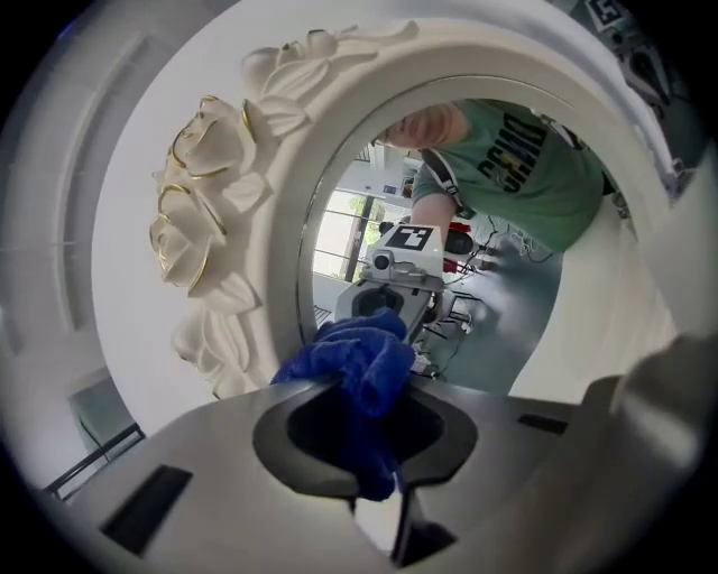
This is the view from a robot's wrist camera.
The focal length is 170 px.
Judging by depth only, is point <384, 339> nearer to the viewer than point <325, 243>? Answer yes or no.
Yes.
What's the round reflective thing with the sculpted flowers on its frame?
It's a mirror.
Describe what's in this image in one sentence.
A gripper holds a blue cloth against a round mirror with a cream frame decorated with gold-edged roses, and the mirror reflects the device and a person in a green shirt.
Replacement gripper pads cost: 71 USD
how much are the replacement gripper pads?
They cost 71 USD.
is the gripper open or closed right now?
It's closed around a blue cloth.
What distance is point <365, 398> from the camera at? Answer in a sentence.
The depth is 0.081 m.
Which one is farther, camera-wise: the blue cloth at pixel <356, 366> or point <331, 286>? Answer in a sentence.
Point <331, 286> lies farther out.
